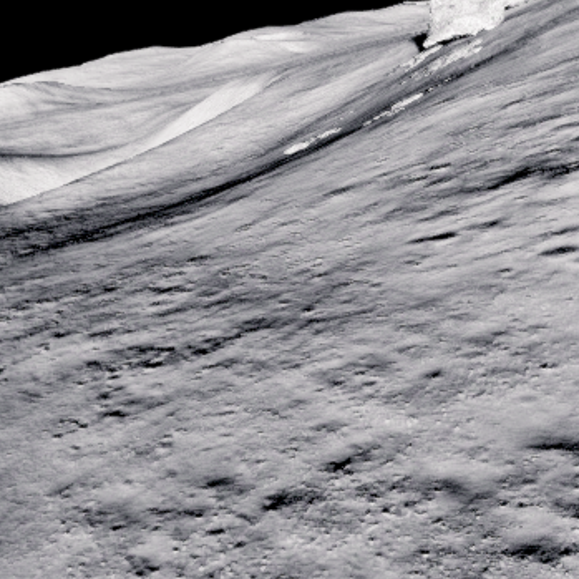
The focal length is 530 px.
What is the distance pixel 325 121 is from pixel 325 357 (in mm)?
41477

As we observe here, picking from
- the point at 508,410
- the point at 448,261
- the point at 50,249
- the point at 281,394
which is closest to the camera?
the point at 508,410

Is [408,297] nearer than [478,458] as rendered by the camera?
No

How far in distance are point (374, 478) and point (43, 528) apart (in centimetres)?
630

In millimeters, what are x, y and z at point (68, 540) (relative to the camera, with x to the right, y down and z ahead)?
(-4031, 4563, 9179)

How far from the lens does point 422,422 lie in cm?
958

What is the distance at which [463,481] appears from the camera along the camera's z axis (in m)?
8.21

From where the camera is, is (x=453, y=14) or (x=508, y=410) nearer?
(x=508, y=410)

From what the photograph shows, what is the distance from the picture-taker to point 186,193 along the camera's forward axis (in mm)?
45146

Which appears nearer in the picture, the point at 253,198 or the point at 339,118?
the point at 253,198

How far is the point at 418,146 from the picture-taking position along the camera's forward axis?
2380 centimetres

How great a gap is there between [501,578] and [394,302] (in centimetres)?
756

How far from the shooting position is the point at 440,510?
7859mm

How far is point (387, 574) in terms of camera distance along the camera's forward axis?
281 inches

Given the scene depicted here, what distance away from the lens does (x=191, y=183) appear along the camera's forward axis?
5028 centimetres

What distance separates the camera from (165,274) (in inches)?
833

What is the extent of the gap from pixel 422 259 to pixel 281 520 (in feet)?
29.1

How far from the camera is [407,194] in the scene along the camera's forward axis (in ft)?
64.4

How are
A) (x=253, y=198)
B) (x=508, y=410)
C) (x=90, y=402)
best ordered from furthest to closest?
(x=253, y=198) → (x=90, y=402) → (x=508, y=410)

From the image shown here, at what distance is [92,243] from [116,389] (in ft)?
70.7

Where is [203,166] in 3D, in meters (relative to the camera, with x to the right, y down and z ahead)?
(-9.44, -13.03, 56.95)

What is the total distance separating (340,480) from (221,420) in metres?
3.35

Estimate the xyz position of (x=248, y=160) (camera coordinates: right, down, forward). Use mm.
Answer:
(-4114, -12117, 50585)
